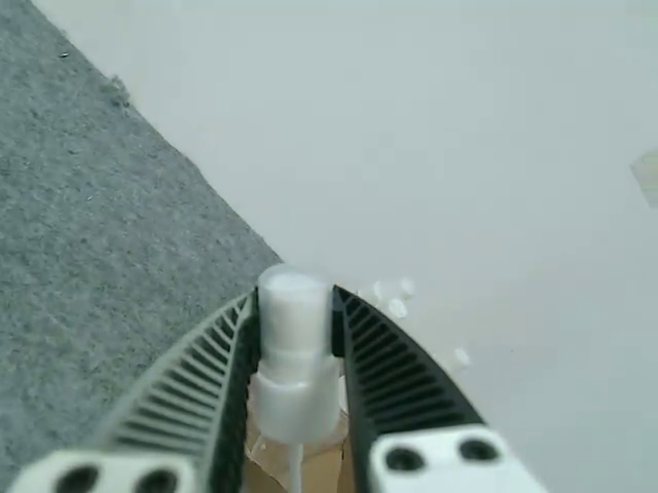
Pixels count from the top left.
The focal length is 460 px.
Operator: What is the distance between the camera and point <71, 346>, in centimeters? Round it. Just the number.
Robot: 30
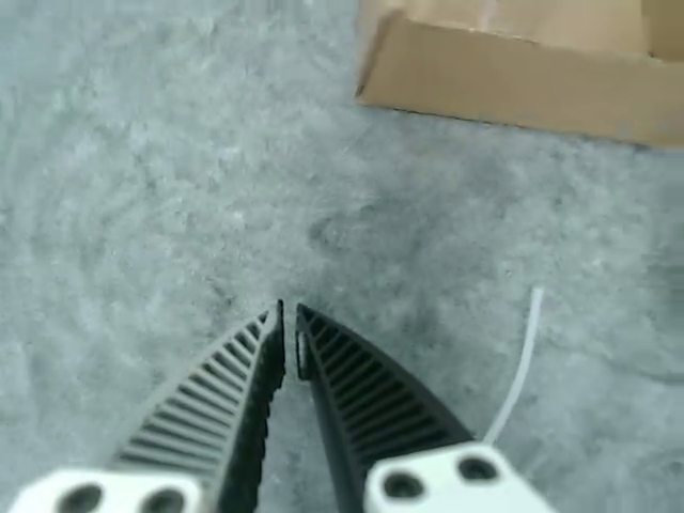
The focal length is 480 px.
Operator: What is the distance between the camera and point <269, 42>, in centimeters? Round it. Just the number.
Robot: 19
